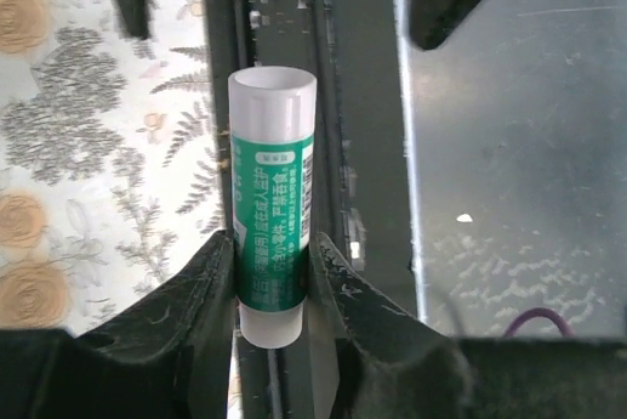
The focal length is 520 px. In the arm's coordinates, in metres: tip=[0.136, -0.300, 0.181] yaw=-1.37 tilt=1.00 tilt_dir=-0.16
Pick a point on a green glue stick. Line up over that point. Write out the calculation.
Green glue stick: at (271, 90)
Spot straight below the gripper: (131, 218)
Gap right in the picture ≈ -0.020 m, after correcting for the viewing angle (in raw pixels, the point is right of the landing spot)
Gap up in the picture ≈ 0.035 m
Picture right, in the arm's axes = (cos(yaw), sin(yaw)) = (cos(-1.37), sin(-1.37)) = (0.199, -0.980)
Picture up, in the arm's axes = (-sin(yaw), cos(yaw)) = (0.980, 0.199)
Move = gap right · picture right + gap up · picture up = -0.020 · (0.199, -0.980) + 0.035 · (0.980, 0.199) = (0.030, 0.027) m
Target = tip + move = (0.136, -0.300) + (0.030, 0.027) = (0.166, -0.273) m
Length of the move = √(0.030² + 0.027²) = 0.040 m
Lined up before the move (within 0.02 m)? 0.040 ≥ 0.02, so no
